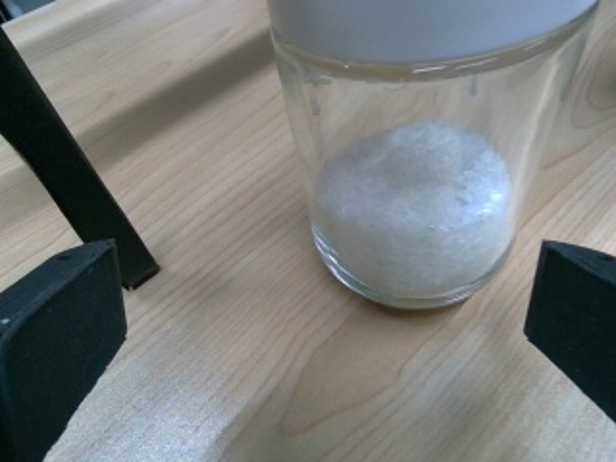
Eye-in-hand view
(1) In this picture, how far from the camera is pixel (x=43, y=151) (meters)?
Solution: Approx. 0.100 m.
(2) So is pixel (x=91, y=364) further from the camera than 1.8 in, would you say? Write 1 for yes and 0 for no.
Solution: 1
